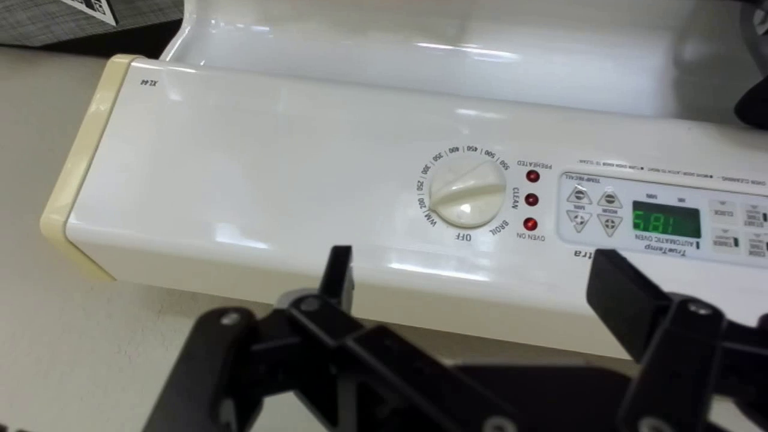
real length of the green-lit display (millimetres) ... 44
viewer distance to the knob (millimetres) ... 304
the knob width (real) (millimetres) ... 51
the green-lit display aperture needed (millimetres) ... 21
